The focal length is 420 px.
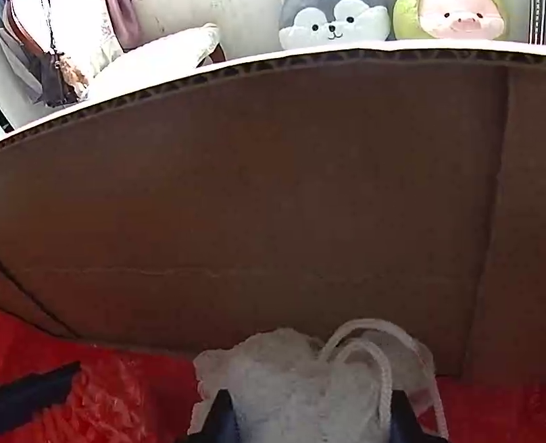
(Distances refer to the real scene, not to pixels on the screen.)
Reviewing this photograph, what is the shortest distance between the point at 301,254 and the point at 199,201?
28mm

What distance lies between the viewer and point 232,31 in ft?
5.41

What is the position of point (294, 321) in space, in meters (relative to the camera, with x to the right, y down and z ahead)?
(0.007, 0.032, 0.131)

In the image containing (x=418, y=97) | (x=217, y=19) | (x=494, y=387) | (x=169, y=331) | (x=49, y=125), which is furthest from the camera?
(x=217, y=19)

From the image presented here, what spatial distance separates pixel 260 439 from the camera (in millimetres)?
95

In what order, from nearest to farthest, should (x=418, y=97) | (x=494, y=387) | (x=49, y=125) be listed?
(x=418, y=97), (x=49, y=125), (x=494, y=387)

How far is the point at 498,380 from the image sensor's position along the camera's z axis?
134 mm

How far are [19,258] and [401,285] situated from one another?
0.14 metres

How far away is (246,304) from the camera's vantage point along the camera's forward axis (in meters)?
0.13

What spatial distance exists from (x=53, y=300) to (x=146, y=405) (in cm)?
7.4

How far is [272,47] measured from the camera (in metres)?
1.65

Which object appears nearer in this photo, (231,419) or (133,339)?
(231,419)

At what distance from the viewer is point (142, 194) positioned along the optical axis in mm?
98

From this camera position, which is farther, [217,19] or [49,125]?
[217,19]

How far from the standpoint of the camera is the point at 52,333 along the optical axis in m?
0.22

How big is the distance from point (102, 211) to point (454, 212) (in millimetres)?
88

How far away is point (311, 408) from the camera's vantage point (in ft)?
0.30

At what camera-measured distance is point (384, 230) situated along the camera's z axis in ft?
0.29

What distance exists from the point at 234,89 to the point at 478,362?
120mm

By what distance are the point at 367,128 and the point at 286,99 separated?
1.5 cm

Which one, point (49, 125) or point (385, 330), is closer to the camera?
point (49, 125)

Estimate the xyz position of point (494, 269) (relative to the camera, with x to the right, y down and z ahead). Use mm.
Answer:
(53, 10, 89)

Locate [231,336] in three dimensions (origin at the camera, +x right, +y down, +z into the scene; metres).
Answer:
(-0.016, 0.044, 0.156)
